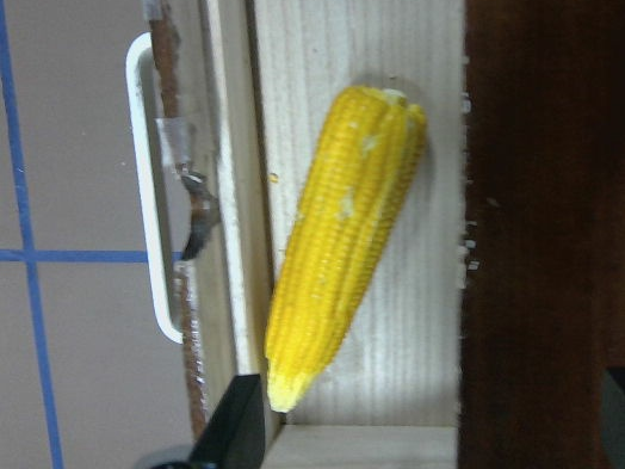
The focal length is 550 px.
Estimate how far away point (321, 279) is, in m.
0.269
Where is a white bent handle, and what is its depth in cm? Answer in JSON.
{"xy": [138, 66], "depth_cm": 27.3}
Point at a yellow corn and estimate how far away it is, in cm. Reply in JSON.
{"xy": [370, 149], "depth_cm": 25.6}
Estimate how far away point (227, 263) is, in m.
0.281
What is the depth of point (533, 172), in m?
0.210
